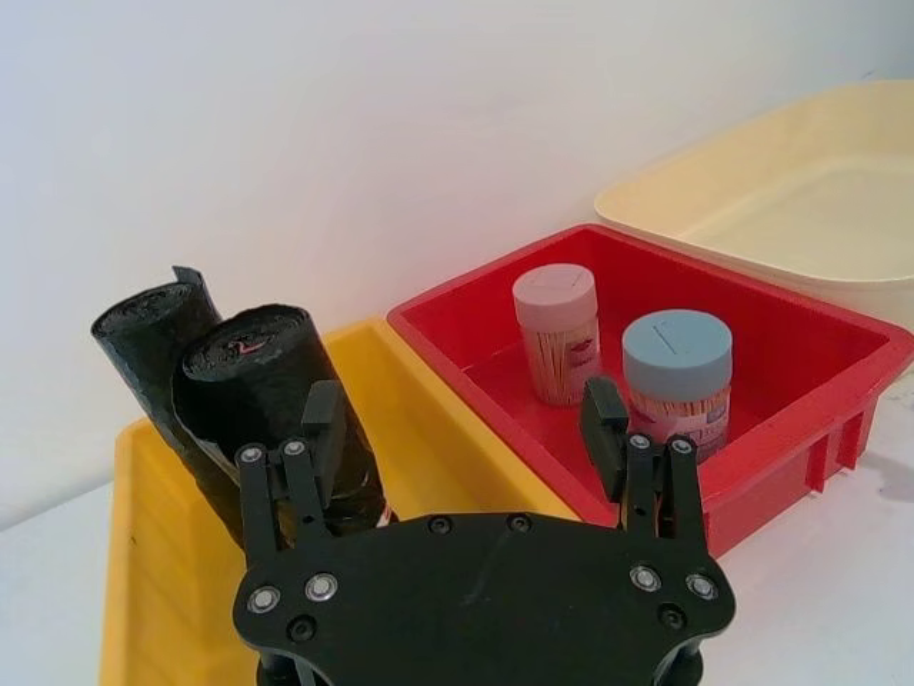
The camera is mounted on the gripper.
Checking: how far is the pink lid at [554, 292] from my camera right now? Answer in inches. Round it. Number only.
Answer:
14
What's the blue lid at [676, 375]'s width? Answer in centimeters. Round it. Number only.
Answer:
5
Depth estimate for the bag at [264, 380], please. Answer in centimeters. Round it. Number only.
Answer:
19
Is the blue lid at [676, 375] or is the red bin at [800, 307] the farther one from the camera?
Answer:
red bin
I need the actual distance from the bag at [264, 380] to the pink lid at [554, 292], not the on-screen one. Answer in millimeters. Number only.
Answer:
221
